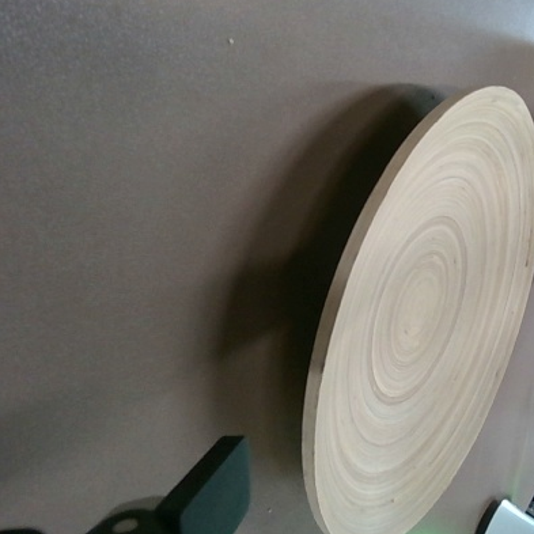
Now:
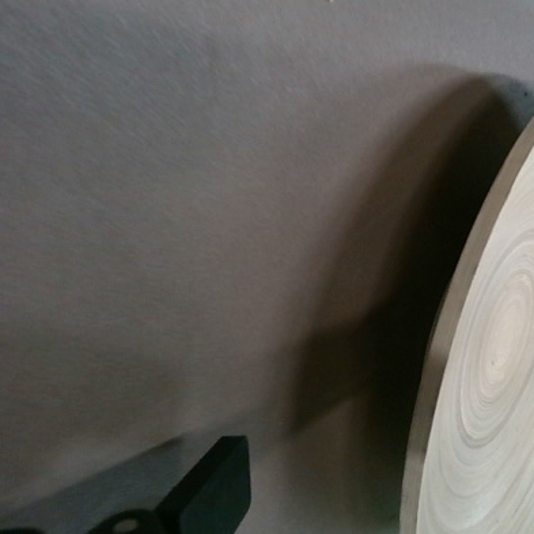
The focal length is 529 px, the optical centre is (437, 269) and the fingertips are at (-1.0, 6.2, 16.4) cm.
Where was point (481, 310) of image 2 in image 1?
[389, 286]
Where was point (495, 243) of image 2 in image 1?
[395, 231]
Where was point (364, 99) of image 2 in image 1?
[268, 118]
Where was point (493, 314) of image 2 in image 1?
[403, 290]
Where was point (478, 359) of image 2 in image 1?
[390, 328]
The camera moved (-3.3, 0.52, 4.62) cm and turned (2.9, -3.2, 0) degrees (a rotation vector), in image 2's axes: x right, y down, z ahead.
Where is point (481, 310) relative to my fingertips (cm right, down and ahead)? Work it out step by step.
Match in image 1: (389, 286)
Lens distortion: small
Corrected for the turn = (389, 286) rotated by (-2.9, 3.2, 0) degrees = (419, 313)
Shift in x = 419 - 481 = -62 px
Pixels from centre = 419 - 437 = -18 px
Depth = (focal length * move right - pixels from centre * move ahead) / shift = (529 * (-3.3) - (-18) * 4.62) / (-62) = (-1745.7 - (-83.16)) / (-62) = -1662.54 / (-62) = 26.8 cm
Right of the camera = (x - centre x) * depth / focal length = (481 - 437) * 26.8 / 529 = 2.2 cm
Down from the camera = (y - centre y) * depth / focal length = (310 - 269) * 26.8 / 529 = 2.1 cm
Offset = (right, down, depth) - fingertips = (2.2, 2.1, 26.8) - (-1.0, 6.2, 16.4) = (3.2, -4.1, 10.4) cm
Would closing now pinch that exact spot? no
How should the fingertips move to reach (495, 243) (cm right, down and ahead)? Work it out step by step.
Match in image 1: (395, 231)
Lens distortion: small
Corrected for the turn = (395, 231) rotated by (-2.9, 3.2, 0) degrees = (425, 258)
Shift in x = 425 - 495 = -70 px
Pixels from centre = 425 - 437 = -12 px
Depth = (focal length * move right - pixels from centre * move ahead) / shift = (529 * (-3.3) - (-12) * 4.62) / (-70) = (-1745.7 - (-55.44)) / (-70) = -1690.26 / (-70) = 24.1 cm
Right of the camera = (x - centre x) * depth / focal length = (495 - 437) * 24.1 / 529 = 2.6 cm
Down from the camera = (y - centre y) * depth / focal length = (243 - 269) * 24.1 / 529 = -1.2 cm
Offset = (right, down, depth) - fingertips = (2.6, -1.2, 24.1) - (-1.0, 6.2, 16.4) = (3.6, -7.4, 7.7) cm
Would closing now pinch that exact spot? no
